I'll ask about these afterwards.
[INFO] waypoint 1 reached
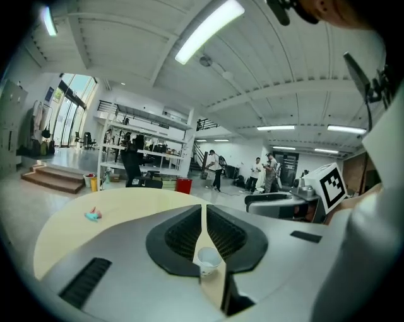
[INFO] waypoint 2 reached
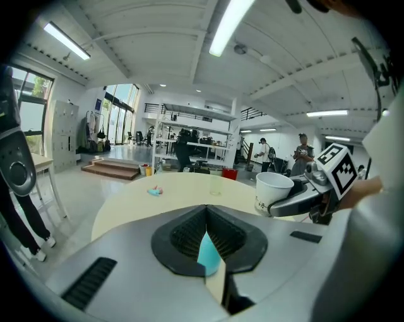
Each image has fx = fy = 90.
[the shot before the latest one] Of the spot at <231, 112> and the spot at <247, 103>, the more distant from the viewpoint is the spot at <231, 112>.
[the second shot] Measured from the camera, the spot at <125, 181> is 1.76 metres away.
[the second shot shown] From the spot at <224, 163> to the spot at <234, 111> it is 1.59 metres.
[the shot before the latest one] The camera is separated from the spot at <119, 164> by 1.50 metres.
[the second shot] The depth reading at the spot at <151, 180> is 0.62 metres.
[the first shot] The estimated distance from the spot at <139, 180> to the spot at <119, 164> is 0.83 metres.
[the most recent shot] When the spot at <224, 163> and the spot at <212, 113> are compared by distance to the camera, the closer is the spot at <212, 113>.
